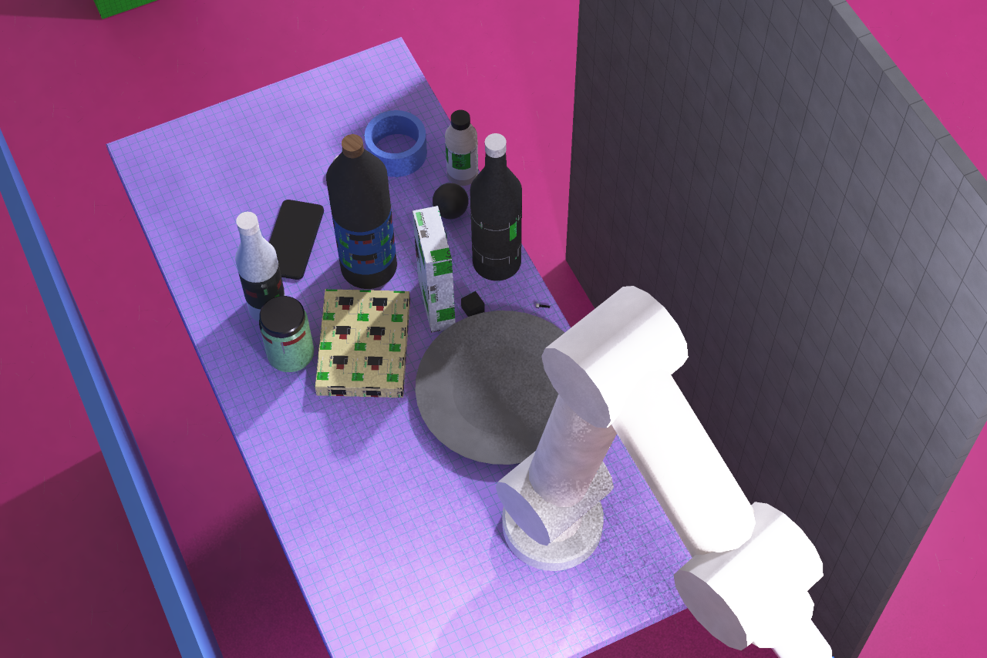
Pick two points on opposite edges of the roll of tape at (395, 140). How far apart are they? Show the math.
Physical size ≈ 11.1 cm
Edges: (393, 110), (398, 176)
Size in the image = √((398 − 393)² + (176 − 110)²) = 66 px
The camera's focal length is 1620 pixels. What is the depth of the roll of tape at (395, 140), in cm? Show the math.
Distance = focal length × physical size / size in the image = 1620 × 11.1 / 66 = 272.5 cm
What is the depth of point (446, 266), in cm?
230.7
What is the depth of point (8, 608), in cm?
322.1
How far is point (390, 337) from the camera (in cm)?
241.8
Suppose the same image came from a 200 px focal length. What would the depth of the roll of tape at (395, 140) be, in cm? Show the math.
Distance = focal length × physical size / size in the image = 200 × 11.1 / 66 = 33.6 cm
